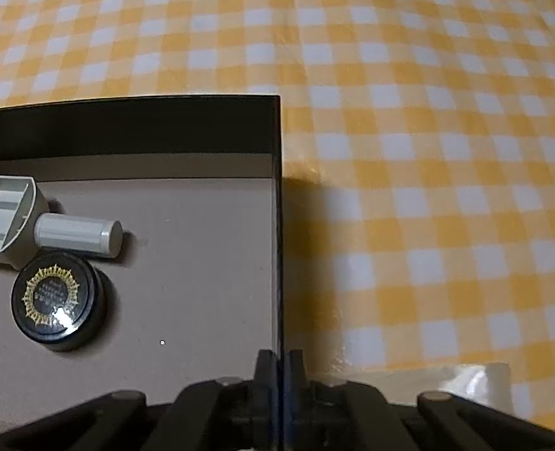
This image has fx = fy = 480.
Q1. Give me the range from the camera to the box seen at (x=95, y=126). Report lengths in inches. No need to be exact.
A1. 9 in.

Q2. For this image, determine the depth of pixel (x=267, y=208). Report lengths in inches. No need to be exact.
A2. 10 in.

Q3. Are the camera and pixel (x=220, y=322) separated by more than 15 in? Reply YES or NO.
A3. NO.

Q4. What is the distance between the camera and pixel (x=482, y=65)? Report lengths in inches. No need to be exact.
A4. 12 in.

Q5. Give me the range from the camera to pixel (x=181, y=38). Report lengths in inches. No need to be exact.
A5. 12 in.

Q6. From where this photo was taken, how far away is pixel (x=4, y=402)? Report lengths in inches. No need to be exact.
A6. 8 in.

